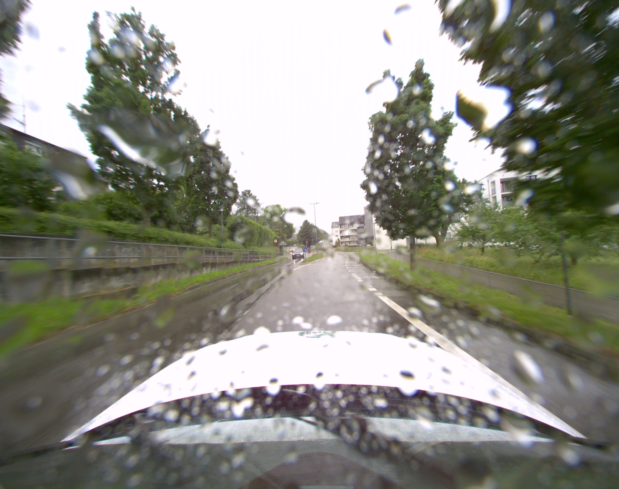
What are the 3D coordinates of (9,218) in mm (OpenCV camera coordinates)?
(-9640, -785, 7337)

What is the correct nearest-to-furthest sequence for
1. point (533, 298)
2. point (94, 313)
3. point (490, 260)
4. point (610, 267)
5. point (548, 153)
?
1. point (548, 153)
2. point (94, 313)
3. point (533, 298)
4. point (610, 267)
5. point (490, 260)

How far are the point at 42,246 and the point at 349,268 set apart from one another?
546 inches

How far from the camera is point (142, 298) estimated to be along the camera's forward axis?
7.74m

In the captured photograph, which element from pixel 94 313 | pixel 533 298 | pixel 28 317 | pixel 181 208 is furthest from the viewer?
pixel 181 208

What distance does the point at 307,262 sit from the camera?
21117mm

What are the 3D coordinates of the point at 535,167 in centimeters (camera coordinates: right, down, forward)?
(396, -132, 413)

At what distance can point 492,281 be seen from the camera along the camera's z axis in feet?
48.8

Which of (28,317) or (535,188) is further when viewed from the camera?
(28,317)

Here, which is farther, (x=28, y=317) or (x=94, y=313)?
(x=94, y=313)

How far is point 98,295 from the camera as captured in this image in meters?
7.01

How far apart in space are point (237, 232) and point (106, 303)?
24.3 meters

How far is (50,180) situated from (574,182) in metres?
20.7

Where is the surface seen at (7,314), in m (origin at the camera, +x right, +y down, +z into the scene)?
(-6.41, 1.48, 4.84)

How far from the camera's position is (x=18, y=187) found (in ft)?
38.6

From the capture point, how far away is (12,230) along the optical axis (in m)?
7.33

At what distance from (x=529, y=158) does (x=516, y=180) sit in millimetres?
667

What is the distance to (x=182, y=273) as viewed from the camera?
449 inches

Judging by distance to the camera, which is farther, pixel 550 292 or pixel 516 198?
pixel 550 292

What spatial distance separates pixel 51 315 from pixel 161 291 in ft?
11.4

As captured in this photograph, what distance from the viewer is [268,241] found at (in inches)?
1845

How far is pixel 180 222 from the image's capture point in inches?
1038

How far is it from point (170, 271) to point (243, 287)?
12.4 feet
